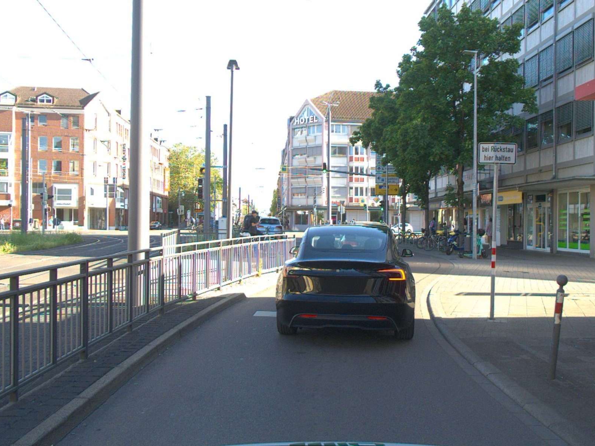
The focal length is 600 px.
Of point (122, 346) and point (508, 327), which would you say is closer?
point (122, 346)

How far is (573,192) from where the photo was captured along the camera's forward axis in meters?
29.1

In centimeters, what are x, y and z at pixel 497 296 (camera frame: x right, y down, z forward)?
(406, 142, 1212)

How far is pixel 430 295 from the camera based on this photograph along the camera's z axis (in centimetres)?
1254

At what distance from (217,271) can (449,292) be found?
5094 mm

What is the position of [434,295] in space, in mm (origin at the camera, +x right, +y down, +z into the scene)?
(2820, 1420, 12302)

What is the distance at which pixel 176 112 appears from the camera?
84.5 ft

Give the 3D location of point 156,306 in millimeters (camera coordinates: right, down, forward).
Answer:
(-1989, 1117, 8498)

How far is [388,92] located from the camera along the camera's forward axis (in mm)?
43869

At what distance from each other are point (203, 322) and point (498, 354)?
416cm

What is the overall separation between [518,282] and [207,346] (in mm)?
10438

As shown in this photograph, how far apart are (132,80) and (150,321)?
3.81 meters

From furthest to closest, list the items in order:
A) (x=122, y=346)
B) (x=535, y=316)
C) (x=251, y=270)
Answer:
(x=251, y=270), (x=535, y=316), (x=122, y=346)

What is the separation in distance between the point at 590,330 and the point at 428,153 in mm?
20938

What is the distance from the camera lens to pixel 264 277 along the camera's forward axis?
14.3m

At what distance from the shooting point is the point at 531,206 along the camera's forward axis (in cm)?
3219

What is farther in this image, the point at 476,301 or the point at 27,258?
the point at 27,258

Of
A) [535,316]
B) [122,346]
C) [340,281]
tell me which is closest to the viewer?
[122,346]

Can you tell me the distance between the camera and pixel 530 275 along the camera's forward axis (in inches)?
690

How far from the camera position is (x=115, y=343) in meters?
6.68

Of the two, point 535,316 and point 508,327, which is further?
point 535,316

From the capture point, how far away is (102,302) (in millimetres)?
6389

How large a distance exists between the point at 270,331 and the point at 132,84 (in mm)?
4410
